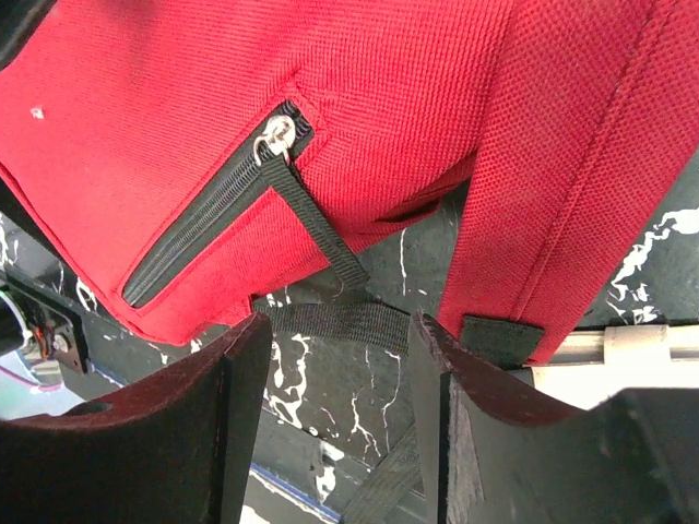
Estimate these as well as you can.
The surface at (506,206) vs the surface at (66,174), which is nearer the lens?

surface at (506,206)

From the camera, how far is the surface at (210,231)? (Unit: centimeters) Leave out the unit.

17.3

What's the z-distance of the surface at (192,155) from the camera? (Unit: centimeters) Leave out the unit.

15.9

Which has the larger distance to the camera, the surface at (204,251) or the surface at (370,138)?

surface at (204,251)

